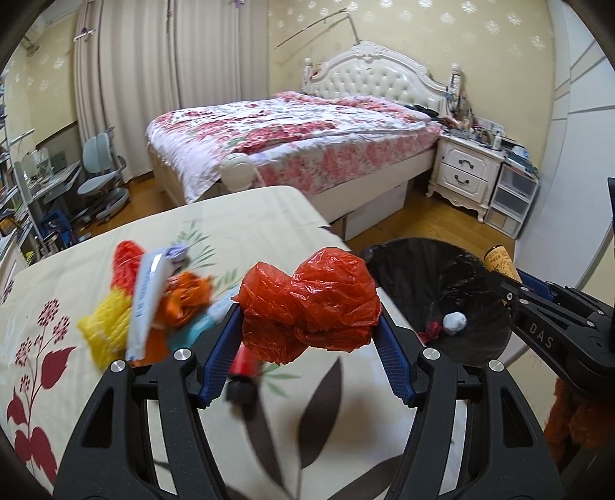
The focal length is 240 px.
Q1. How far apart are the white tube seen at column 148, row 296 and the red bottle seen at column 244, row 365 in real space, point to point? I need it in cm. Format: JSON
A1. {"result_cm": 9.0}

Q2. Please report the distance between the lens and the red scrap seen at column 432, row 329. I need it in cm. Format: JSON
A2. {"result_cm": 34.9}

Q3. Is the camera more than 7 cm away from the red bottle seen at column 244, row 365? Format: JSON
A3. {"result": true}

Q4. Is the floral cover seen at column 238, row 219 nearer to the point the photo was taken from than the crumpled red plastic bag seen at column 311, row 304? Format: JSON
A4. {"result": false}

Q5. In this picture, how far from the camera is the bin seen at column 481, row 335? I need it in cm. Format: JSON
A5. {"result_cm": 29.1}

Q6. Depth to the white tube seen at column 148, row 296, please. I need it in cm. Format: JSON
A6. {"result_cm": 14.9}

